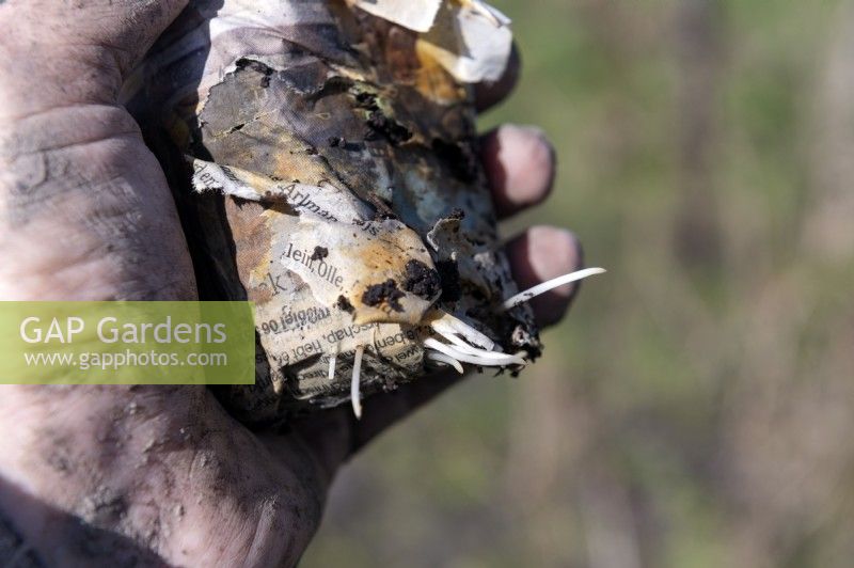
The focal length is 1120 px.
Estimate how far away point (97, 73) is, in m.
0.230
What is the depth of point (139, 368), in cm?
22.5
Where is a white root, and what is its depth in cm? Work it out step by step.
Location: (550, 286)
Opposite edges: (504, 303), (603, 268)
Size in the image = sqrt((603 - 504)^2 + (303 - 268)^2) = 105 px
Real size ≈ 2.4 cm
Depth = focal length * real size / size in the image = 1120 * 2.4 / 105 = 25.6 cm
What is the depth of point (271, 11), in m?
0.249
